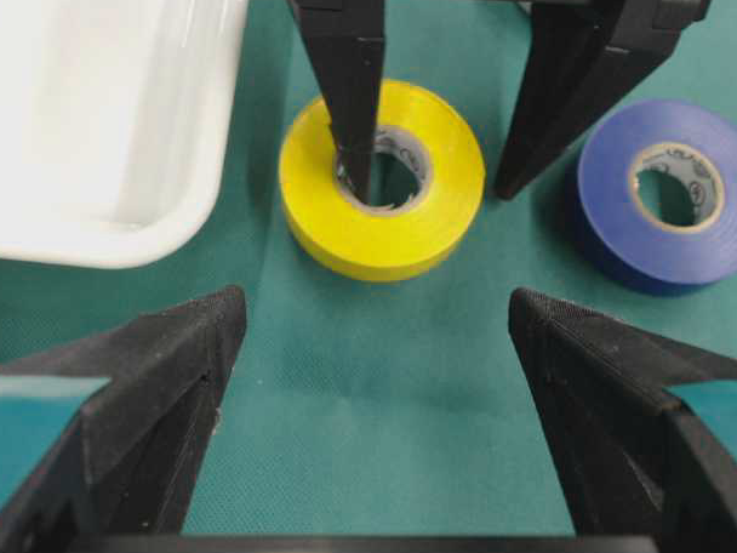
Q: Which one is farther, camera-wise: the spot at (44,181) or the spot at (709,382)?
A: the spot at (44,181)
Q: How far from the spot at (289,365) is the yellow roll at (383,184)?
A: approximately 7.8 cm
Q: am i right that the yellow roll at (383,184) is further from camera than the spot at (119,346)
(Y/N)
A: Y
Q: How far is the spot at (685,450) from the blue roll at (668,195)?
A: approximately 23.2 cm
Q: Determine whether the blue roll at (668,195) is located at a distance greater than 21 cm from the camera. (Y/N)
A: Y
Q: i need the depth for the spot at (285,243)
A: approximately 28.2 cm
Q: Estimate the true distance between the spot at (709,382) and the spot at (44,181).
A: approximately 24.4 cm
